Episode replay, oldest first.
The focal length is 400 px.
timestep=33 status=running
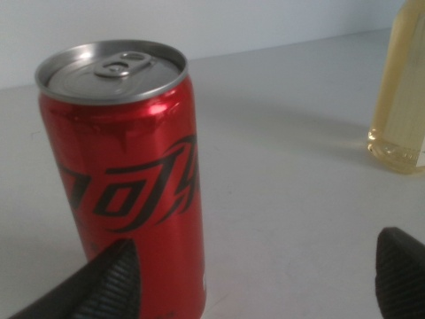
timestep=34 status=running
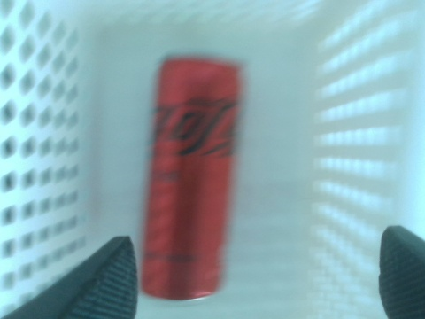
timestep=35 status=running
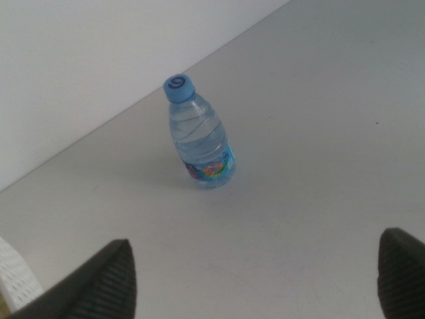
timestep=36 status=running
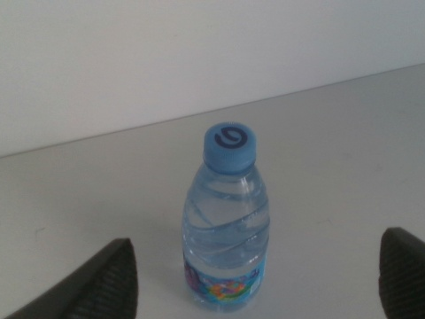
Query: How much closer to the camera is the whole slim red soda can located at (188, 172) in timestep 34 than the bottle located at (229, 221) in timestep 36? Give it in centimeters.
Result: 4.7
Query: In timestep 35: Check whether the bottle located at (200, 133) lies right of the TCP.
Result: no
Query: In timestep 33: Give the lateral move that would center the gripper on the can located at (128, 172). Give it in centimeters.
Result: 4.5 to the left
